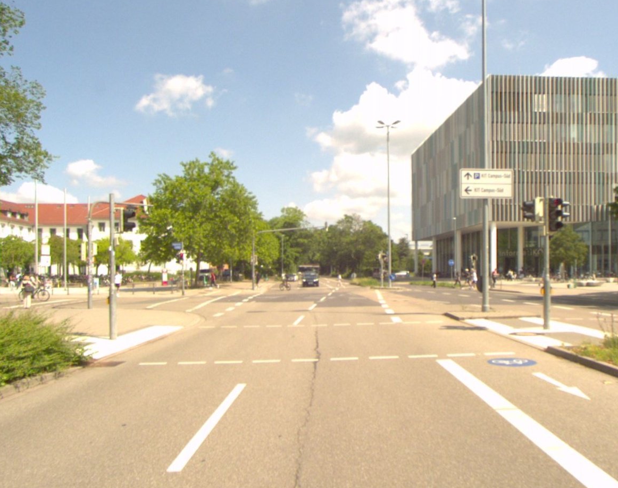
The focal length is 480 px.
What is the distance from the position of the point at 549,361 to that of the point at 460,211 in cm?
7254

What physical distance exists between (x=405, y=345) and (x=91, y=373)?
6262 millimetres

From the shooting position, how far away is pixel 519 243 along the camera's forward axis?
72.5m

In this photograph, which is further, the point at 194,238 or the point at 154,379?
the point at 194,238

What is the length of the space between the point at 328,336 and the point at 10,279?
2089 inches

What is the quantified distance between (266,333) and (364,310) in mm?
7033

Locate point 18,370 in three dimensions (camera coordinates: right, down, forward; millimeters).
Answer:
(-4233, 1883, 7208)

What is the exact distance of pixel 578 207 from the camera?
2560 inches

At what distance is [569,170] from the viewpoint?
65.3 meters

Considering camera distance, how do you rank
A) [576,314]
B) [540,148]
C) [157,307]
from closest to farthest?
[576,314] < [157,307] < [540,148]

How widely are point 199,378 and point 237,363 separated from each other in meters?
1.28

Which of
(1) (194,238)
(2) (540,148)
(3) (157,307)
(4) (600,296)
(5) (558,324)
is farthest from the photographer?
(2) (540,148)

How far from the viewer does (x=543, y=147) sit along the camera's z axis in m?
65.4

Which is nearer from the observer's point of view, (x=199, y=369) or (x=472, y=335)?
(x=199, y=369)

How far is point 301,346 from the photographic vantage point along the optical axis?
11.1m

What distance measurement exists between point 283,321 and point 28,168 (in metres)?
15.8

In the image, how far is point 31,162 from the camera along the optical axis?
24.9 metres

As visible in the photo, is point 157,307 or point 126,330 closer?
point 126,330

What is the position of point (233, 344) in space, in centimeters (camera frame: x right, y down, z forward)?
(-177, 244, 1159)

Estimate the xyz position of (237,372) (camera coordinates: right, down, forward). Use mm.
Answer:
(-1187, 2211, 8218)

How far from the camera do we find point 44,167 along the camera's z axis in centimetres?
2495

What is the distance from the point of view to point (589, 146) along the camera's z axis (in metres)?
65.6

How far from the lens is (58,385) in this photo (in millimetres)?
7711
